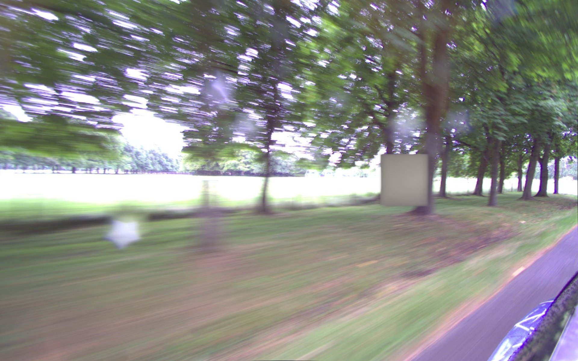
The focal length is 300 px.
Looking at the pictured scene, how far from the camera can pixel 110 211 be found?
31.2 feet

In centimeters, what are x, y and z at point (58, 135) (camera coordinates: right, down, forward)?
(-753, -133, 991)

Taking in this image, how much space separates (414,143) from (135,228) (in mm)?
25313

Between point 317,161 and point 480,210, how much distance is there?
26.7 feet

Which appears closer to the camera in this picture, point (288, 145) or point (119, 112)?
point (119, 112)

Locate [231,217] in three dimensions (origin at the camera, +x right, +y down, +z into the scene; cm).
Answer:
(-200, 143, 1104)

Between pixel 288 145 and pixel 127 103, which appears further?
pixel 288 145

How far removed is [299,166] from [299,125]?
1979 millimetres

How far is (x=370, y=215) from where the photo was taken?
1259cm

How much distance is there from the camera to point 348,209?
14.7 meters

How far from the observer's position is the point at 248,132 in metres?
14.2

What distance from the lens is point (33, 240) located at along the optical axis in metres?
7.16

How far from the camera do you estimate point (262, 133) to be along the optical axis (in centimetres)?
1368

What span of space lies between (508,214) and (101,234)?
54.6 ft

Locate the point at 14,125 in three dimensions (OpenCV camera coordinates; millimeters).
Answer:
(-8903, -1623, 9835)

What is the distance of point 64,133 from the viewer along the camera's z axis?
9.91 metres

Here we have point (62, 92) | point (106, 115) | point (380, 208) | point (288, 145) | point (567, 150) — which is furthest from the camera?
point (567, 150)

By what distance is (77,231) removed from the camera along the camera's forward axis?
26.6 feet

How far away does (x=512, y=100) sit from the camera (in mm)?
15866

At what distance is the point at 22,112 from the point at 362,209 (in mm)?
13795

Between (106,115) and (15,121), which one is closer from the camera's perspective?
(106,115)

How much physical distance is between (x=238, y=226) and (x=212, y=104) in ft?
14.1

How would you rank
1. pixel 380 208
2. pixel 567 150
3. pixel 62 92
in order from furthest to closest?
pixel 567 150 > pixel 380 208 > pixel 62 92
